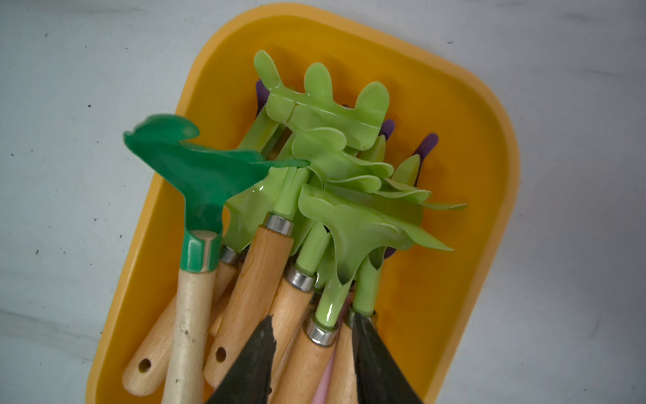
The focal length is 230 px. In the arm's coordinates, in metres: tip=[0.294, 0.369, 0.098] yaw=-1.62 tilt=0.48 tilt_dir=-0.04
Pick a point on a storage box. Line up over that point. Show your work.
Storage box: at (464, 115)
Where the gripper would land: (317, 299)
Gap right in the picture ≈ 0.073 m
Gap up in the picture ≈ 0.092 m
Picture right, in the arm's axes = (cos(yaw), sin(yaw)) = (cos(-1.62), sin(-1.62)) = (-0.049, -0.999)
Picture up, in the arm's axes = (-sin(yaw), cos(yaw)) = (0.999, -0.049)
Move = gap right × picture right + gap up × picture up = 0.073 × (-0.049, -0.999) + 0.092 × (0.999, -0.049) = (0.088, -0.077) m
New position = tip + move = (0.294, 0.369) + (0.088, -0.077) = (0.382, 0.292) m
Distance to move = √(0.088² + (-0.077)²) = 0.117 m
Lined up already (within 0.02 m)? 0.117 ≥ 0.02, so no
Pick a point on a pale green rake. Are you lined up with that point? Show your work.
Pale green rake: at (349, 224)
Where the gripper would land: (317, 299)
Gap right in the picture ≈ 0.016 m
Gap up in the picture ≈ 0.040 m
Picture right, in the arm's axes = (cos(yaw), sin(yaw)) = (cos(-1.62), sin(-1.62)) = (-0.049, -0.999)
Picture up, in the arm's axes = (-sin(yaw), cos(yaw)) = (0.999, -0.049)
Move = gap right × picture right + gap up × picture up = 0.016 × (-0.049, -0.999) + 0.040 × (0.999, -0.049) = (0.039, -0.018) m
New position = tip + move = (0.294, 0.369) + (0.039, -0.018) = (0.333, 0.351) m
Distance to move = √(0.039² + (-0.018)²) = 0.043 m
Lined up (within 0.02 m)? 0.043 ≥ 0.02, so no
